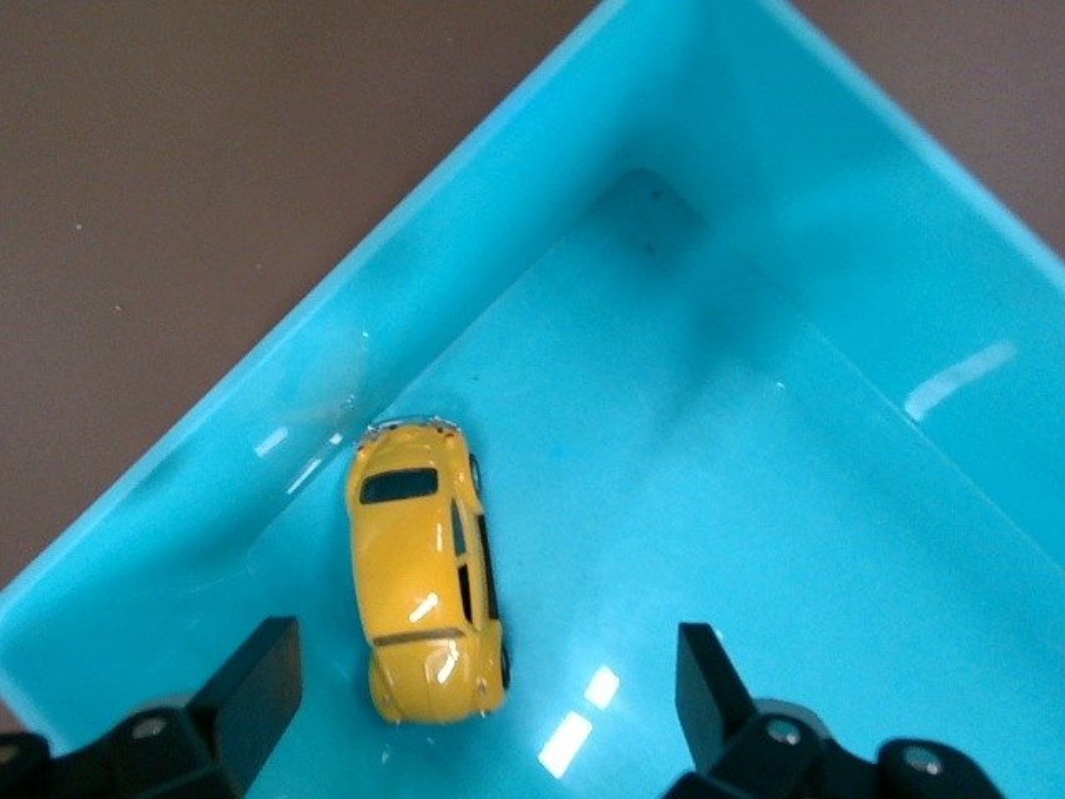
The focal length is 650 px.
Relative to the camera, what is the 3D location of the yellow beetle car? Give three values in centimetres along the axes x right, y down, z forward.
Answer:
[-3.5, 5.5, 20.4]
